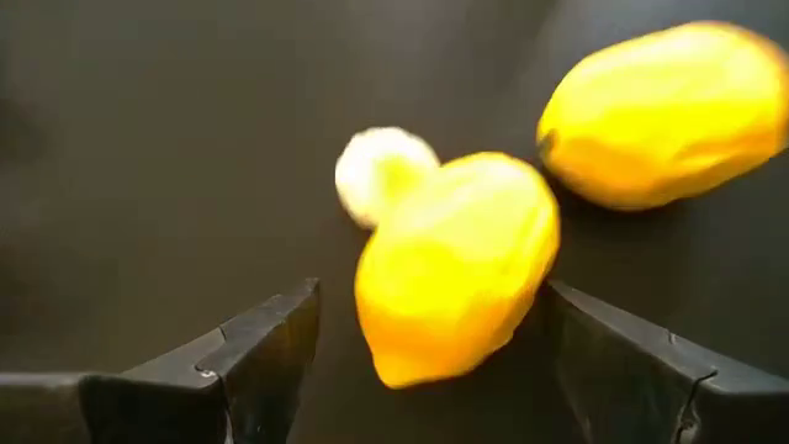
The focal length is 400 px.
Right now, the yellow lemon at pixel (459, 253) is 0.8 in from the gripper tips.
